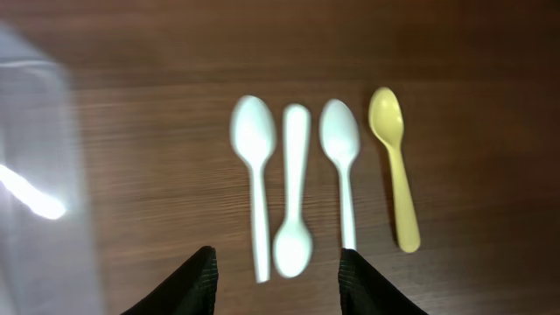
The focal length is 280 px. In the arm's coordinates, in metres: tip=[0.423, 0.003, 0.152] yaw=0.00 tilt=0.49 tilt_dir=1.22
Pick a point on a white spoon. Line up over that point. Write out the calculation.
White spoon: at (251, 131)
Going straight down, the gripper lands at: (245, 200)
Error right in the picture ≈ 0.004 m
Error up in the picture ≈ 0.063 m
Picture right, in the arm's axes = (cos(yaw), sin(yaw)) = (cos(0.00), sin(0.00)) = (1.000, 0.000)
Picture up, in the arm's axes = (-sin(yaw), cos(yaw)) = (0.000, 1.000)
Move = error right × picture right + error up × picture up = 0.004 × (1.000, 0.000) + 0.063 × (0.000, 1.000) = (0.004, 0.063) m
New position = tip + move = (0.423, 0.003) + (0.004, 0.063) = (0.427, 0.066) m
Distance to move = √(0.004² + 0.063²) = 0.063 m
Lined up before moving (within 0.02 m)? 0.063 ≥ 0.02, so no
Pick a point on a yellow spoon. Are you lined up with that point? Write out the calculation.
Yellow spoon: at (386, 116)
Going straight down, the gripper lands at: (245, 200)
Error right in the picture ≈ 0.131 m
Error up in the picture ≈ 0.079 m
Picture right, in the arm's axes = (cos(yaw), sin(yaw)) = (cos(0.00), sin(0.00)) = (1.000, 0.000)
Picture up, in the arm's axes = (-sin(yaw), cos(yaw)) = (0.000, 1.000)
Move = error right × picture right + error up × picture up = 0.131 × (1.000, 0.000) + 0.079 × (0.000, 1.000) = (0.131, 0.079) m
New position = tip + move = (0.423, 0.003) + (0.131, 0.079) = (0.554, 0.082) m
Distance to move = √(0.131² + 0.079²) = 0.153 m
Lined up (within 0.02 m)? 0.153 ≥ 0.02, so no
